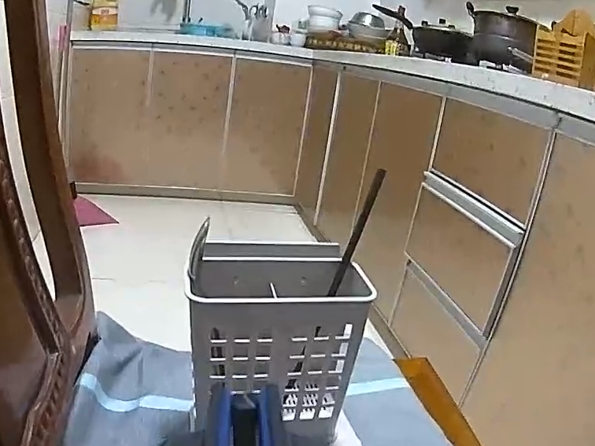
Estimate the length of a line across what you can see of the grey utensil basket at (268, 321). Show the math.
Actual size ≈ 13.6 cm
Edges: (190, 323), (359, 344)
Size in the image = √((359 − 190)² + (344 − 323)²) = 170 px
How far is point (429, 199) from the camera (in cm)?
112.8
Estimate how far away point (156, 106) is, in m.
2.138
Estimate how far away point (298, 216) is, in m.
2.302
